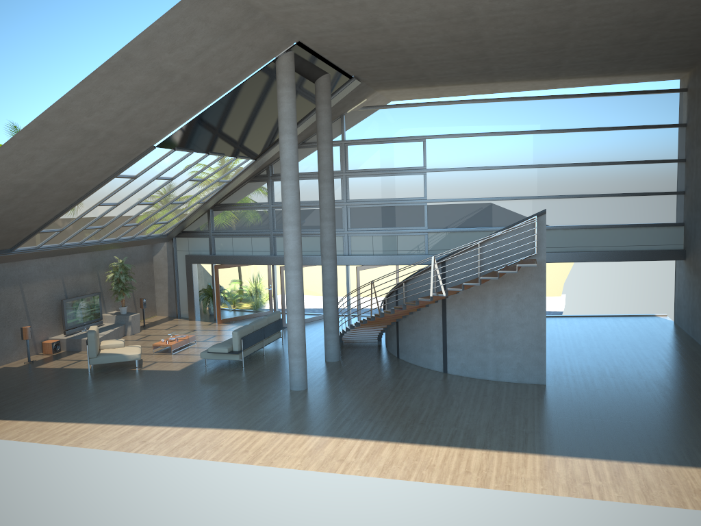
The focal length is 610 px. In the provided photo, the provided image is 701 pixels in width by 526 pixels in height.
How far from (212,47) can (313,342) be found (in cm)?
901

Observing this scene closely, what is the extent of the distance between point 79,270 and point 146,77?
994 centimetres

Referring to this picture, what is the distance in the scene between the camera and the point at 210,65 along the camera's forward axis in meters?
11.0

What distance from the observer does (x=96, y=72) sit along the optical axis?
933 centimetres

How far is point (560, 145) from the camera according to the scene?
1733cm

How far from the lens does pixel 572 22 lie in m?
11.4

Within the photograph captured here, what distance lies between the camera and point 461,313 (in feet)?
43.5

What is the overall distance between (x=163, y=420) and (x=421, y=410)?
4787 mm

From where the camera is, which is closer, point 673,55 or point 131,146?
point 131,146

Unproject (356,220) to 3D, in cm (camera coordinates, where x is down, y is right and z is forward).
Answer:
(-131, 18, 1859)

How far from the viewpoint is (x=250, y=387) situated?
1306 cm

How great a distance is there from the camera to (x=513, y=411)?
36.5ft

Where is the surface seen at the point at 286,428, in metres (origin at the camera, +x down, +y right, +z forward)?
(2.90, -1.12, 10.64)

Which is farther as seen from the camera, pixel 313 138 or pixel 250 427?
pixel 313 138

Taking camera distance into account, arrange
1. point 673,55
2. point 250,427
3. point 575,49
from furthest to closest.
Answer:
point 673,55, point 575,49, point 250,427

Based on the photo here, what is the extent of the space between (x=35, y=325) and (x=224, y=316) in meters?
5.77

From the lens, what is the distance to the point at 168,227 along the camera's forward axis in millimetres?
19906

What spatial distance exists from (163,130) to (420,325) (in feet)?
23.3

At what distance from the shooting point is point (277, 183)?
760 inches

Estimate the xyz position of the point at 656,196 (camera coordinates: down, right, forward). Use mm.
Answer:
(-1892, 8664, 17208)

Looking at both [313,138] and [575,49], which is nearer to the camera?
[575,49]

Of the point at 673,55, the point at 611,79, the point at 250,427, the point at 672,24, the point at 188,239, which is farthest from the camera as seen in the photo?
the point at 188,239

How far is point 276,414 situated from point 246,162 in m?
8.67
